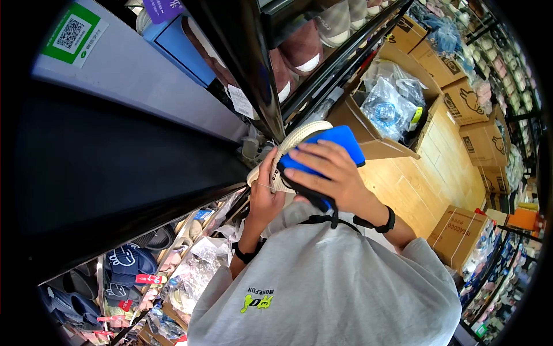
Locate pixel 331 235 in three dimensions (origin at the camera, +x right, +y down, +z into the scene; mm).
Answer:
(105, 130, 353)

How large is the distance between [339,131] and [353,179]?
8.9cm

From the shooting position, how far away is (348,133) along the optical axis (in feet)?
0.978

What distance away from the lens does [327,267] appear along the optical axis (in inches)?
10.55

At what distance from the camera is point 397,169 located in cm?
151.0

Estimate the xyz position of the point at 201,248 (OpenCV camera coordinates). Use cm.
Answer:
(-40.3, 37.0, 76.2)

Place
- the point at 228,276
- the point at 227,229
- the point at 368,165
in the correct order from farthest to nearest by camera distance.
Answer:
the point at 368,165 > the point at 227,229 > the point at 228,276

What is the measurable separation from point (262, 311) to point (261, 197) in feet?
0.673

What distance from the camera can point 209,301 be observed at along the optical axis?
0.242 metres

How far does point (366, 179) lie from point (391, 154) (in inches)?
27.84

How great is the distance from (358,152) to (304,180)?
0.126 metres

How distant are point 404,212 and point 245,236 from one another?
1.783 m

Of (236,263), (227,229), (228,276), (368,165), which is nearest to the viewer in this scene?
(228,276)

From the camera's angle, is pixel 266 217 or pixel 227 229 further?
pixel 227 229

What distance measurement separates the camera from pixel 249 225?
384mm

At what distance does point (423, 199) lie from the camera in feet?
5.005

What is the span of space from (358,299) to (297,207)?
32.6 centimetres

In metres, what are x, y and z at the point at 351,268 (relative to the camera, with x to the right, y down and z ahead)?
(0.126, 0.170, 0.269)

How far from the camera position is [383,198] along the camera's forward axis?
1.526 m

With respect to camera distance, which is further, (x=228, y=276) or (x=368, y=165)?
(x=368, y=165)

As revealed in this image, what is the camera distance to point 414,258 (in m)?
0.269

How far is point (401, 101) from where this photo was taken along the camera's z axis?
2.309 feet
